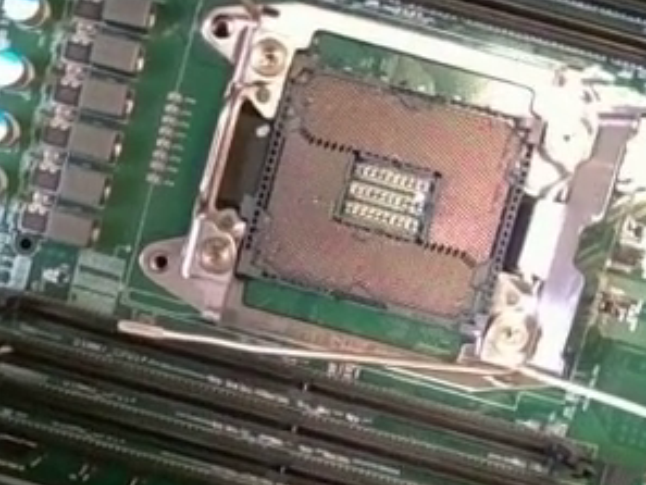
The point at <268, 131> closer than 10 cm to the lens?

Nope

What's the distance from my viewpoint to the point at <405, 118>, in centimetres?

Roughly 20 cm.

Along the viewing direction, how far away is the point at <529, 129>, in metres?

Estimated at 0.20 m.

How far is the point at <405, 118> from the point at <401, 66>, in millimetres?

That's roughly 12 mm.

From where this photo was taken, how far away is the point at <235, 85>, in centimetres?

The point at <235, 85> sits about 20 cm away.

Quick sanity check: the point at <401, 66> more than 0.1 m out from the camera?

Yep

